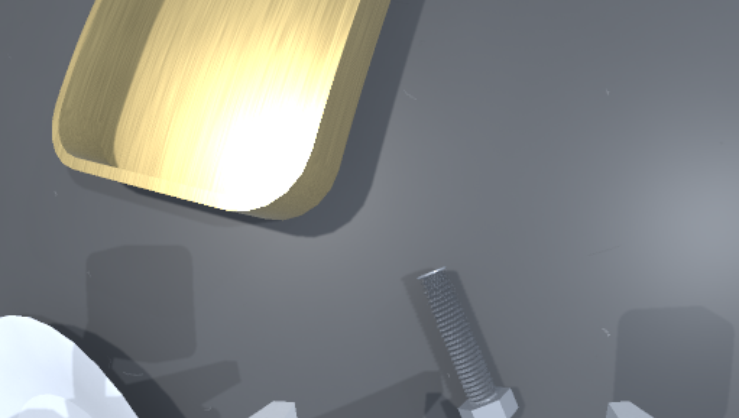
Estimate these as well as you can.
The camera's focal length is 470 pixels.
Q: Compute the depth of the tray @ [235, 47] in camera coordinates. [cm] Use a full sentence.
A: The camera depth at the tray @ [235, 47] is 17.3 centimeters.
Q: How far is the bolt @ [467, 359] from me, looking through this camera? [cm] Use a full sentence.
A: The distance from the camera to the bolt @ [467, 359] is 13.5 centimeters.
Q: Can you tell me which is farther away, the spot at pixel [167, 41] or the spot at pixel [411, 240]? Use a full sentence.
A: Measured from the camera, the farther of the spot at pixel [167, 41] and the spot at pixel [411, 240] is the spot at pixel [167, 41].
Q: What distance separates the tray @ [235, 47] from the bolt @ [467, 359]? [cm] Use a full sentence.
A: Between the tray @ [235, 47] and the bolt @ [467, 359], the distance is 14.1 centimeters.
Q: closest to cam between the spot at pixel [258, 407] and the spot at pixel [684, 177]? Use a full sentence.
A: Of the spot at pixel [258, 407] and the spot at pixel [684, 177], the lower depth value goes to the spot at pixel [684, 177].
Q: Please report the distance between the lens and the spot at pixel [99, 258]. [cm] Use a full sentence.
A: Seen from the camera, the spot at pixel [99, 258] lies at a depth of 18.0 centimeters.
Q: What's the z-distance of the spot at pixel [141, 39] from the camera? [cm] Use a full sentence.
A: From where the picture was taken, the spot at pixel [141, 39] is about 18.4 centimeters away.
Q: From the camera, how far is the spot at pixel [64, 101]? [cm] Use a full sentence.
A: The estimated depth of the spot at pixel [64, 101] from the camera is 15.8 centimeters.
